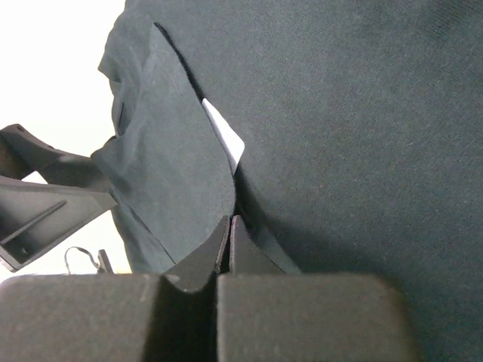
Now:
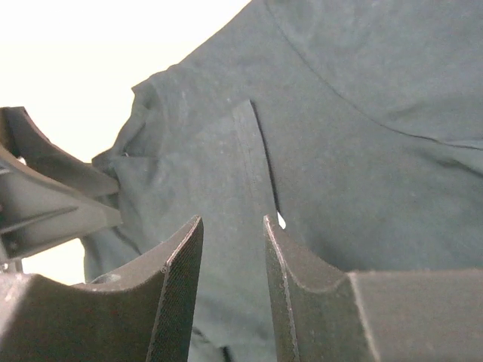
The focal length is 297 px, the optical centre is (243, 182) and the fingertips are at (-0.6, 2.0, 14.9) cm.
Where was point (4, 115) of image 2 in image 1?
[3, 138]
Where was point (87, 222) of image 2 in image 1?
[83, 212]
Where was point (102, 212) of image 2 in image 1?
[92, 198]
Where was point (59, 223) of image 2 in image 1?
[57, 220]
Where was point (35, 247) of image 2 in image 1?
[45, 247]
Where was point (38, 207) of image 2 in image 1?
[30, 210]
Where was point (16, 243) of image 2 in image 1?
[25, 248]
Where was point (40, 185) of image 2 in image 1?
[23, 190]
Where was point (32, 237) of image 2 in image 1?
[38, 239]
